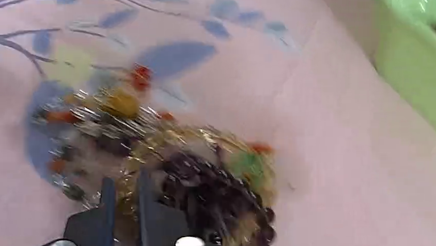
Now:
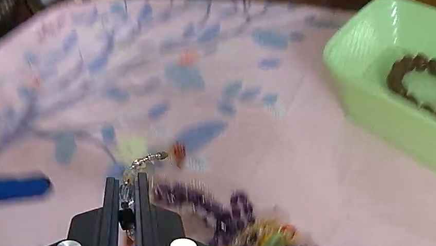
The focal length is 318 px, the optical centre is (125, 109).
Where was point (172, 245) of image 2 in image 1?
on the gripper
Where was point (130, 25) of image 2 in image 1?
out of view
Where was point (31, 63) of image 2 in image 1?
out of view
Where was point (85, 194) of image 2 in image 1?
out of view
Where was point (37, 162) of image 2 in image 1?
out of view
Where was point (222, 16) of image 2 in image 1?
out of view
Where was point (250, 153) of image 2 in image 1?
[250, 94]
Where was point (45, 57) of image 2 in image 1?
out of view
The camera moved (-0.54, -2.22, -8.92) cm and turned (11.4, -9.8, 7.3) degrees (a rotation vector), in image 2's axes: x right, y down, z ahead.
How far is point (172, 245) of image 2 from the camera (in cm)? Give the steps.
In image 1: it moves with the camera, so can't triangulate
Estimated depth ≈ 8.0 cm
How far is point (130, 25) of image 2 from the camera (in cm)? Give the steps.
In image 1: out of view, so can't triangulate
Estimated depth ≈ 48.7 cm
